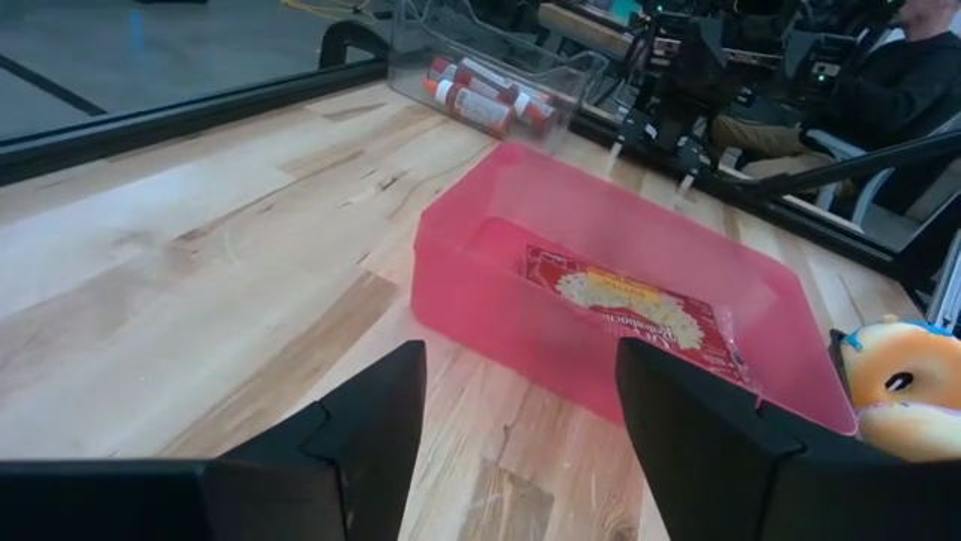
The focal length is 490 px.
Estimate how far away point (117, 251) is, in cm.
27.2
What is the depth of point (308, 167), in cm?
40.4
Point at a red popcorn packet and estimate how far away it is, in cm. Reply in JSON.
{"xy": [652, 314], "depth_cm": 36.2}
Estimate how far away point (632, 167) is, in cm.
66.4
